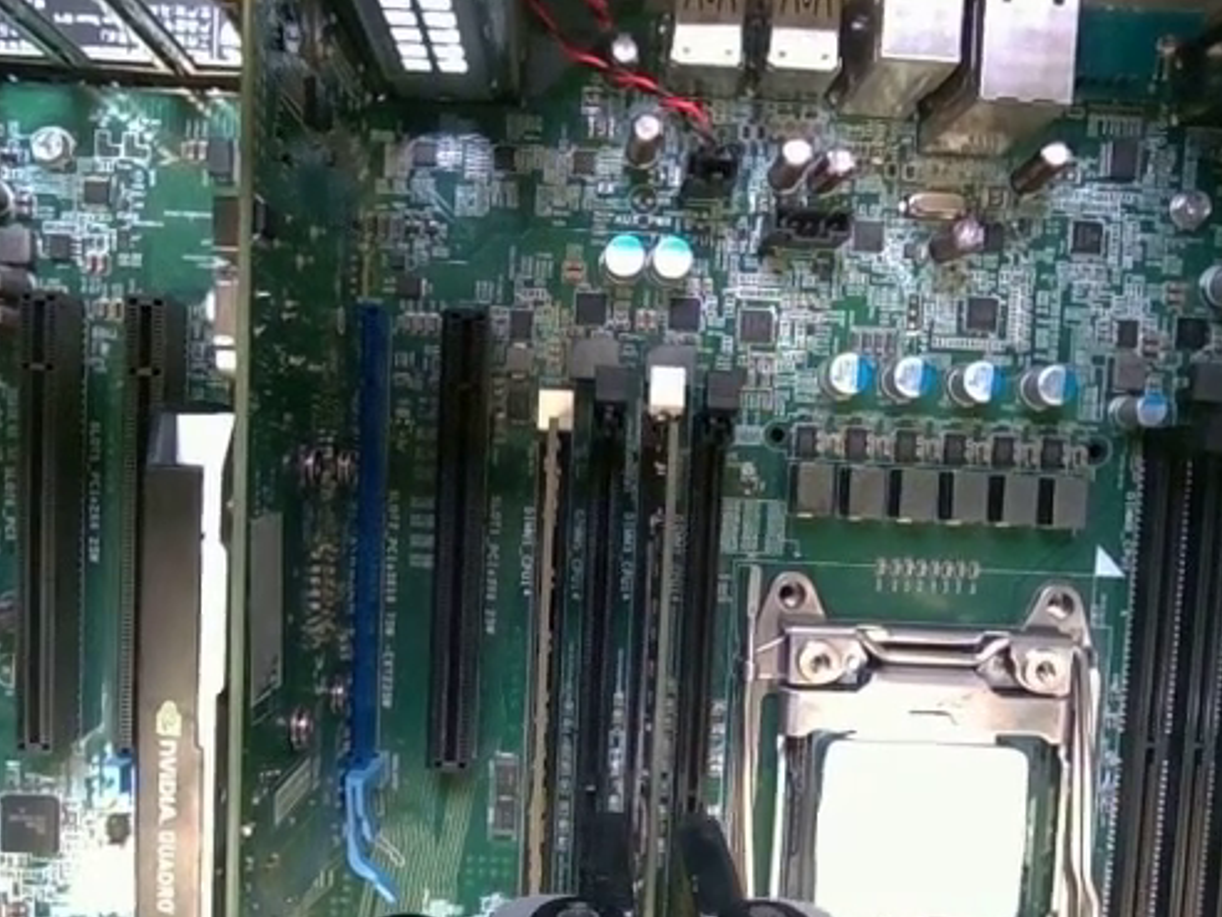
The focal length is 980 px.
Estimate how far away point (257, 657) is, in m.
0.135
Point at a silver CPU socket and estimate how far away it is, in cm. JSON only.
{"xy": [930, 808], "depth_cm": 19.7}
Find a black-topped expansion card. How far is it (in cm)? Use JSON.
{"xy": [182, 711], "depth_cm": 13.0}
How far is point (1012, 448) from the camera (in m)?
0.199
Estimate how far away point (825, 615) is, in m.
0.201
